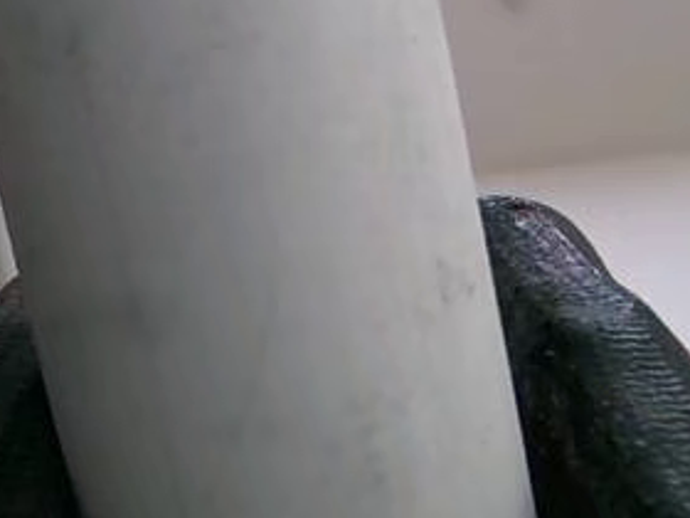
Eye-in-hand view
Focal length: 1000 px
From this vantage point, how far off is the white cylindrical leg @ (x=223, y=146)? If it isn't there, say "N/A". 5.5 centimeters
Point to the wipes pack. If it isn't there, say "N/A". N/A
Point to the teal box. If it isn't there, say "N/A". N/A
